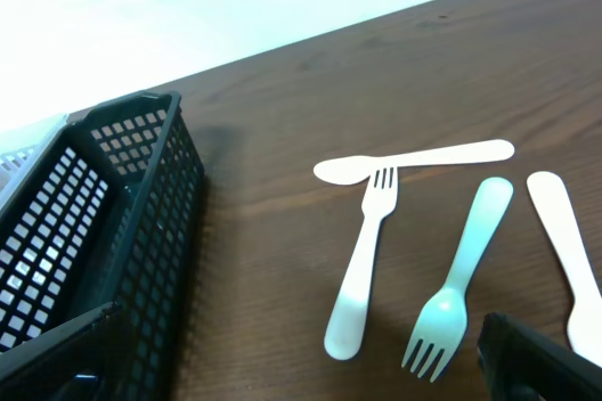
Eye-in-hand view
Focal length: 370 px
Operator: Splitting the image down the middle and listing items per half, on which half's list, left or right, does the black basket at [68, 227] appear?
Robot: left
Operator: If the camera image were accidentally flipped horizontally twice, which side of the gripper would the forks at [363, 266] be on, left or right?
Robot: right
